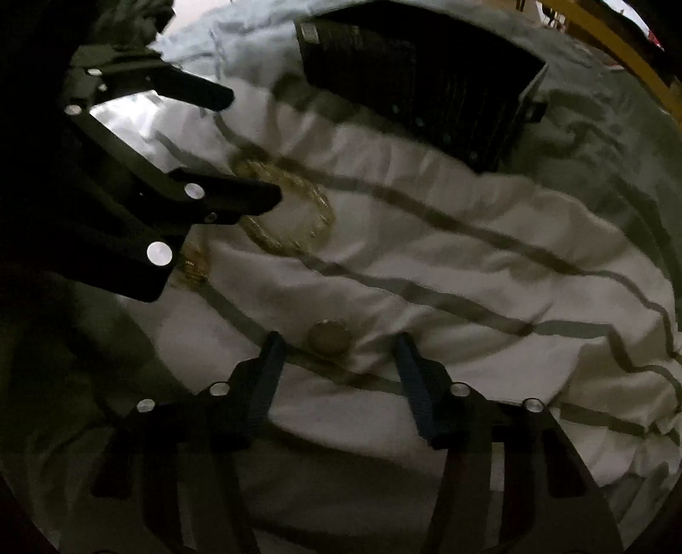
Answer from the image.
**Question:** How far away from the viewer does the spot at <495, 314> sit? In cm, please. Digits only.
**Answer:** 11.3

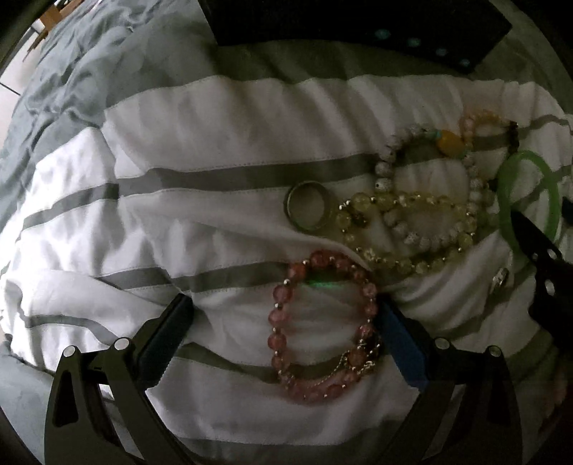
**Question:** How far away from the viewer does the spot at <308, 205> sit? In cm, please. Digits only.
**Answer:** 8.9

